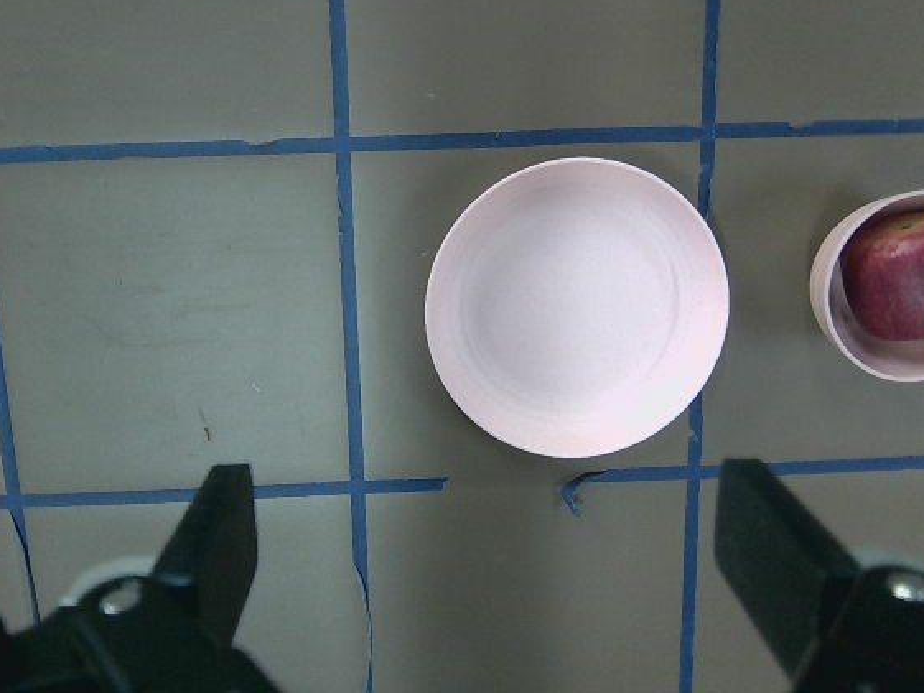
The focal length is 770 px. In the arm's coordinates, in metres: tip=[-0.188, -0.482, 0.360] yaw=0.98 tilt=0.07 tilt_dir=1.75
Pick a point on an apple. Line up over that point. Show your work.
Apple: at (893, 257)
Going straight down, the gripper lands at: (431, 274)
Offset right in the picture ≈ 0.279 m
Offset up in the picture ≈ 0.009 m
Picture right, in the arm's axes = (cos(yaw), sin(yaw)) = (cos(0.98), sin(0.98)) = (0.557, 0.830)
Picture up, in the arm's axes = (-sin(yaw), cos(yaw)) = (-0.830, 0.557)
Move = offset right × picture right + offset up × picture up = 0.279 × (0.557, 0.830) + 0.009 × (-0.830, 0.557) = (0.148, 0.237) m
Goal = tip + move = (-0.188, -0.482) + (0.148, 0.237) = (-0.040, -0.245) m
Distance to move = √(0.148² + 0.237²) = 0.279 m
Lined up before moving (within 0.02 m)? 0.279 ≥ 0.02, so no
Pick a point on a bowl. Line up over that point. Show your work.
Bowl: at (577, 290)
Going straight down, the gripper lands at: (431, 274)
Offset right in the picture ≈ 0.099 m
Offset up in the picture ≈ -0.016 m
Picture right, in the arm's axes = (cos(yaw), sin(yaw)) = (cos(0.98), sin(0.98)) = (0.557, 0.830)
Picture up, in the arm's axes = (-sin(yaw), cos(yaw)) = (-0.830, 0.557)
Move = offset right × picture right + offset up × picture up = 0.099 × (0.557, 0.830) + (-0.016) × (-0.830, 0.557) = (0.068, 0.073) m
Goal = tip + move = (-0.188, -0.482) + (0.068, 0.073) = (-0.120, -0.409) m
Distance to move = √(0.068² + 0.073²) = 0.100 m
Lined up before moving (within 0.02 m)? 0.100 ≥ 0.02, so no
